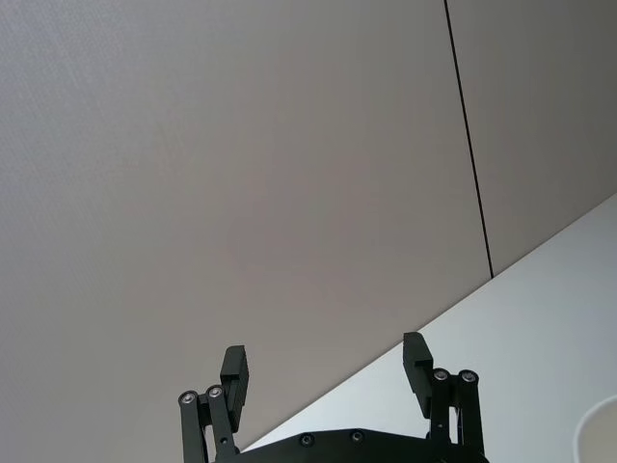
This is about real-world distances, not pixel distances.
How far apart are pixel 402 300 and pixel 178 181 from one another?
27.0cm

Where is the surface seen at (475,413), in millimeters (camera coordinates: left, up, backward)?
(-61, -69, -139)

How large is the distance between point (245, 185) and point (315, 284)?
0.386 ft

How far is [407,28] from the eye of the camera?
1.249 ft

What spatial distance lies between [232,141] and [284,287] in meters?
0.139

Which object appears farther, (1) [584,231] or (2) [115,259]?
(1) [584,231]

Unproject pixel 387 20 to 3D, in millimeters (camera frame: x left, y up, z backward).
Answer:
(-75, 200, -368)

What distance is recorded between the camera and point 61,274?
0.870 ft

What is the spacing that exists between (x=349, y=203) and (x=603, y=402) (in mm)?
261

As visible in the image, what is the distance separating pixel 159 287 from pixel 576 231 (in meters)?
0.561

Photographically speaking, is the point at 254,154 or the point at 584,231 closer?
the point at 254,154

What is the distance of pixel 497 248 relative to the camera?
49.6 cm

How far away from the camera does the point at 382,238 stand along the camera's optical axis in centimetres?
40.1

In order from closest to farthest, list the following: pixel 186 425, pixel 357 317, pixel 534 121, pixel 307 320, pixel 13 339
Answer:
pixel 186 425
pixel 13 339
pixel 307 320
pixel 357 317
pixel 534 121

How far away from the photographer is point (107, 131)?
26.8cm

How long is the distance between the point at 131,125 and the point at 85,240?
0.292ft

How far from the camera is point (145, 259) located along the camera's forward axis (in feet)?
0.954

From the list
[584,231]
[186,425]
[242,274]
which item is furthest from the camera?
[584,231]

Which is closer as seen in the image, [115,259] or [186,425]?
[186,425]

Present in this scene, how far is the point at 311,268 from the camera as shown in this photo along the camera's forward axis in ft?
1.194

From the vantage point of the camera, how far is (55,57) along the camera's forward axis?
0.247 meters

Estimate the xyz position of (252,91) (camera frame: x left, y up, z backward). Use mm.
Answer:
(48, 111, -314)

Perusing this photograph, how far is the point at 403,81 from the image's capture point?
1.270 ft
